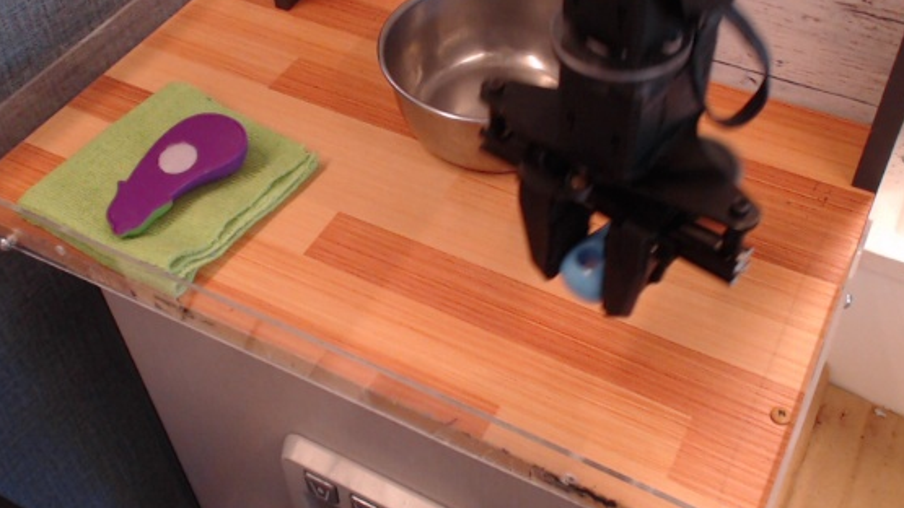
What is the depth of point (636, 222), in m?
0.31
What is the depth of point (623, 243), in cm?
31.5
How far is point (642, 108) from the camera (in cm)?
28.2
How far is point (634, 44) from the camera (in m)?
0.26
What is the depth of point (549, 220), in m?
0.34
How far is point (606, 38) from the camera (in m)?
0.27
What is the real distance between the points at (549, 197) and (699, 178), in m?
0.05
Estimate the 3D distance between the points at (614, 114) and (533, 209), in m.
0.06
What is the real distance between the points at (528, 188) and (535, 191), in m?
0.003
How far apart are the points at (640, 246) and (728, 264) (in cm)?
2.7
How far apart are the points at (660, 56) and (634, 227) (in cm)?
6.1
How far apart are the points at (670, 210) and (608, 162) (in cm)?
2.6
